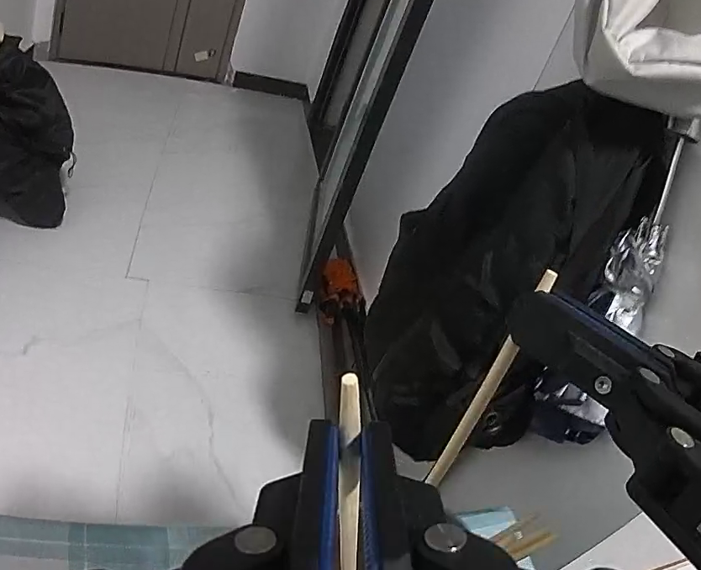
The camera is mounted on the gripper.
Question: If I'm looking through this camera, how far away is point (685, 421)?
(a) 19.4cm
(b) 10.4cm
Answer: (b) 10.4cm

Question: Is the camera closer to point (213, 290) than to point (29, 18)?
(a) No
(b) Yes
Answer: (b) Yes

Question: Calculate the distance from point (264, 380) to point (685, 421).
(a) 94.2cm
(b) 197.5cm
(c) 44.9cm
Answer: (a) 94.2cm

